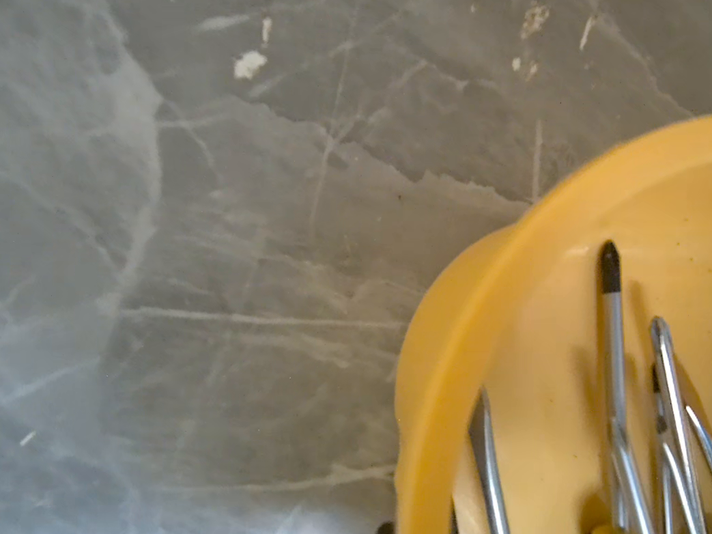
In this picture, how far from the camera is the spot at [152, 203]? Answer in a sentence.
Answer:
The spot at [152, 203] is at a depth of 0.100 m.
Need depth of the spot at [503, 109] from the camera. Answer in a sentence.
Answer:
The spot at [503, 109] sits 0.111 m from the camera.
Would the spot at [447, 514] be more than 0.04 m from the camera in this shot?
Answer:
yes
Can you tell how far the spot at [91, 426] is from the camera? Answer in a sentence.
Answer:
Seen from the camera, the spot at [91, 426] lies at a depth of 0.100 m.
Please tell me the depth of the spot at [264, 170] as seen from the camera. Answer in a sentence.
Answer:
The distance between the lens and the spot at [264, 170] is 0.103 m.
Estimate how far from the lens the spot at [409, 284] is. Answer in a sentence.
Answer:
The image puts the spot at [409, 284] at a depth of 0.109 m.
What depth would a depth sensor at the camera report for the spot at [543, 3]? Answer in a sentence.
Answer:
Measured from the camera, the spot at [543, 3] is 0.111 m away.
